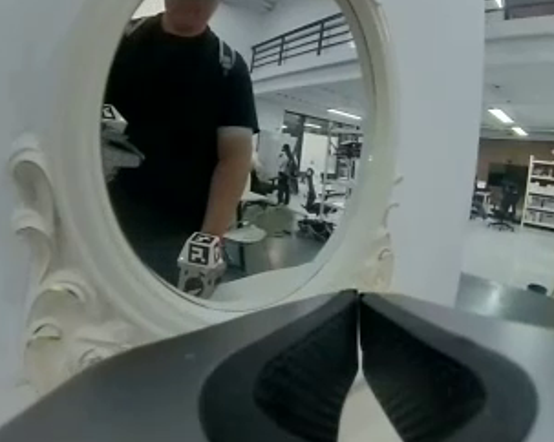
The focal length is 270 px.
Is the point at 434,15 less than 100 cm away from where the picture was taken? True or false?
True
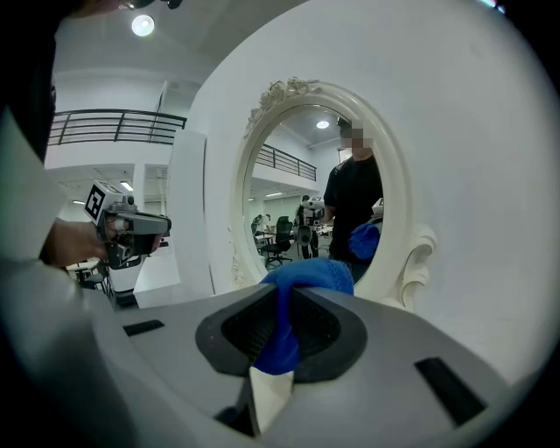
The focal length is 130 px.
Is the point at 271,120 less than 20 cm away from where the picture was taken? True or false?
False
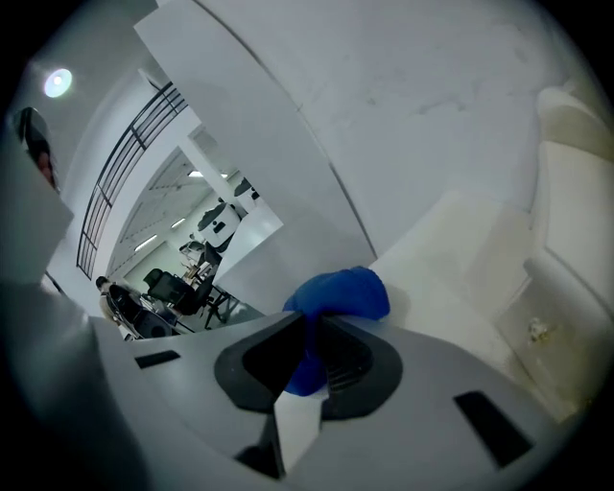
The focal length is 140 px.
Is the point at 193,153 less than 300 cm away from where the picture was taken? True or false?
True
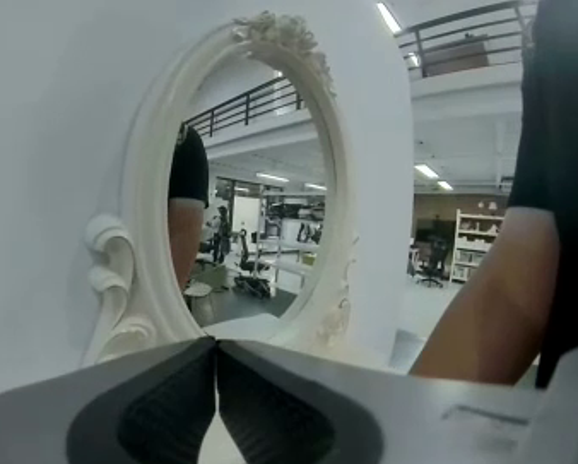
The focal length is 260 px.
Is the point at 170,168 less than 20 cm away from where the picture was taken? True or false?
False
